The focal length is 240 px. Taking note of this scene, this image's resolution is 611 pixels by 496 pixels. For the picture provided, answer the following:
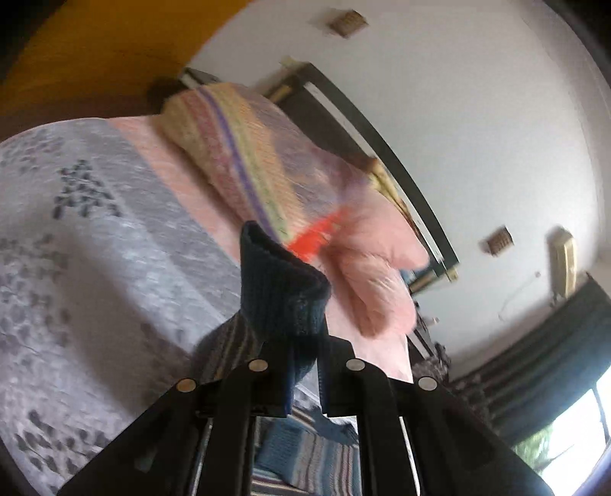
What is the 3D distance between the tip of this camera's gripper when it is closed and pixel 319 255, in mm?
864

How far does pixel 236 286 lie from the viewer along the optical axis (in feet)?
1.772

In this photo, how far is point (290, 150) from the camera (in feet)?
2.141

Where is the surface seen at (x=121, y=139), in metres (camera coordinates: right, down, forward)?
(-0.514, -0.333, 0.433)

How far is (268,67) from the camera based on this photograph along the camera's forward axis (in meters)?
1.335

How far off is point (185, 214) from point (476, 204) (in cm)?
197.3

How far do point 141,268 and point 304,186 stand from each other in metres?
0.476

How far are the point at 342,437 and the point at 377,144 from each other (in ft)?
5.392

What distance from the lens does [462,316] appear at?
6.506ft

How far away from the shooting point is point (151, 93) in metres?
1.232

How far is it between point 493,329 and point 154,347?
10.012 feet

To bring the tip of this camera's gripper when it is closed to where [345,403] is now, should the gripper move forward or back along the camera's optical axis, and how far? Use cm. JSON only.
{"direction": "back", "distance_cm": 6.5}

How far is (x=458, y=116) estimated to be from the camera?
48.43 inches

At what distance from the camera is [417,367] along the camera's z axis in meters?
1.957

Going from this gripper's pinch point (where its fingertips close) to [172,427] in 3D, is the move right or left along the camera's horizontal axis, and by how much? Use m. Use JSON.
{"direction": "left", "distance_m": 0.039}

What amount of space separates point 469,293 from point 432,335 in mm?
603

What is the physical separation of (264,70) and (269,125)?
1284 millimetres

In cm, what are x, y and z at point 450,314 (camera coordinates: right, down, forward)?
(145.6, 56.3, 199.6)

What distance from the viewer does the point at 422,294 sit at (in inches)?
76.54

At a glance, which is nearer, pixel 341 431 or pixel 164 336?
pixel 164 336

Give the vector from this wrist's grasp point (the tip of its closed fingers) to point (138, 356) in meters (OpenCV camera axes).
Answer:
(-0.261, 0.118, 0.141)

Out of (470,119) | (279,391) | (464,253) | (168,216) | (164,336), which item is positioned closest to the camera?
(279,391)

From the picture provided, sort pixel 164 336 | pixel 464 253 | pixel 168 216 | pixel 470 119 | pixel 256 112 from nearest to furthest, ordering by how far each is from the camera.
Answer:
pixel 164 336 → pixel 168 216 → pixel 256 112 → pixel 470 119 → pixel 464 253

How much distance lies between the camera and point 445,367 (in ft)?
6.619

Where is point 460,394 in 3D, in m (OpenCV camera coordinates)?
(1.787, 1.576, 1.932)

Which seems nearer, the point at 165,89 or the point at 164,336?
the point at 164,336

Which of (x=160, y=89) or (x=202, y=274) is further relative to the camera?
(x=160, y=89)
